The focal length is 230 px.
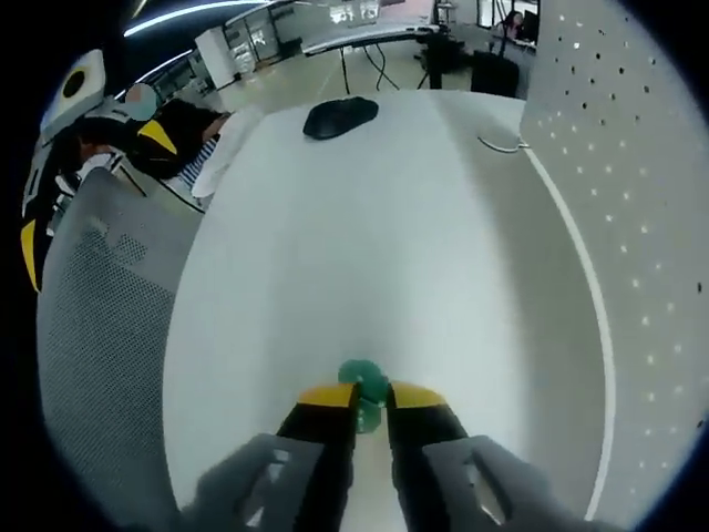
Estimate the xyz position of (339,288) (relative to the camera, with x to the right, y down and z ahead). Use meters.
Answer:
(-0.021, 0.011, 0.159)

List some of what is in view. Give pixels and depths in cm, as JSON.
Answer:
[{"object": "green hook assembly", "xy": [363, 380], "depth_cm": 11.4}]

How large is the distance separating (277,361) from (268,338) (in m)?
0.018

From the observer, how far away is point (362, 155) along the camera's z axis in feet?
0.729

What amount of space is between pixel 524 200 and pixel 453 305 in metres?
0.127

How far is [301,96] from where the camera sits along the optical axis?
89.97 inches

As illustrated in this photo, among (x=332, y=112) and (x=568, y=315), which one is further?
(x=332, y=112)

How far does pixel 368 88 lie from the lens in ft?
6.430

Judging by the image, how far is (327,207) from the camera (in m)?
0.194

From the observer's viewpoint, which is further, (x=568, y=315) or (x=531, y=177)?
(x=531, y=177)

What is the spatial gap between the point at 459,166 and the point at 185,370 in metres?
0.314

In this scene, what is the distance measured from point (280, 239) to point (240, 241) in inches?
1.80

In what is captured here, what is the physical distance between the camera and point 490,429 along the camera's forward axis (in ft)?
0.341

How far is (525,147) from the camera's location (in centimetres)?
20.4

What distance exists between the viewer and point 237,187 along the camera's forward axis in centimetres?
23.3

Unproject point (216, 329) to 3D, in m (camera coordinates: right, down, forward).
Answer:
(-0.124, 0.046, 0.156)

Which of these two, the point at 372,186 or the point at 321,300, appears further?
the point at 372,186

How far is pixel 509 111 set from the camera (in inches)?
9.95
